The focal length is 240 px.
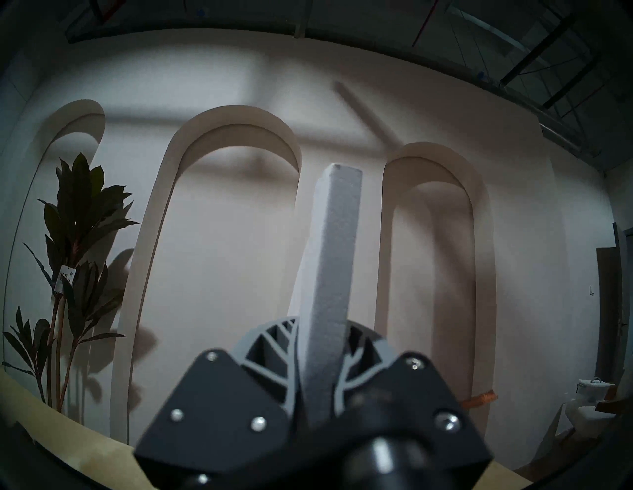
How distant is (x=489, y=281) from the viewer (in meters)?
1.42

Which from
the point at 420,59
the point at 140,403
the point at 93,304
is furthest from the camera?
the point at 420,59

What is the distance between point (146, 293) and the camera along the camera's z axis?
4.234ft

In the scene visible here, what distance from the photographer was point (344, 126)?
4.890 feet

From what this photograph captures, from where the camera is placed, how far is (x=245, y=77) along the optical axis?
4.895 ft

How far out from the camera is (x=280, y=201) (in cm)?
151.6

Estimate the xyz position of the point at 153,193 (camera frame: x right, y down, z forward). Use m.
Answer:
(-0.888, -0.286, 1.258)

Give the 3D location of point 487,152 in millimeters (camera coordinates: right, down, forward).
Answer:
(1301, -691, 1616)

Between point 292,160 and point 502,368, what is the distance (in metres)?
1.86

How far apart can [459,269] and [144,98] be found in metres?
2.40

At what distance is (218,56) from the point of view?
1.51 m

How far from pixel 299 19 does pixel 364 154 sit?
1.24 meters

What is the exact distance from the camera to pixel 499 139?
1.68m

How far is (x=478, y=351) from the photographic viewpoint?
4.598 feet

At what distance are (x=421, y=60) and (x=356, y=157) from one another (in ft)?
4.11

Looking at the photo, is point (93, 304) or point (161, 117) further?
point (161, 117)

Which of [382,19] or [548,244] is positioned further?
[382,19]

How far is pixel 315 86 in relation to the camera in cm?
154.3

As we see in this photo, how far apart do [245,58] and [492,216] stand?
202.4cm

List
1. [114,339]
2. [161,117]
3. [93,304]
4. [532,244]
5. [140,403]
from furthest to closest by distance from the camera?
[532,244] → [161,117] → [140,403] → [114,339] → [93,304]

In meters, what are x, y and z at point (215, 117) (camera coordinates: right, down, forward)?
(-0.633, -0.834, 1.480)

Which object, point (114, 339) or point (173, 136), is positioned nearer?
point (114, 339)

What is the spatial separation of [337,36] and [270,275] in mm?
1914
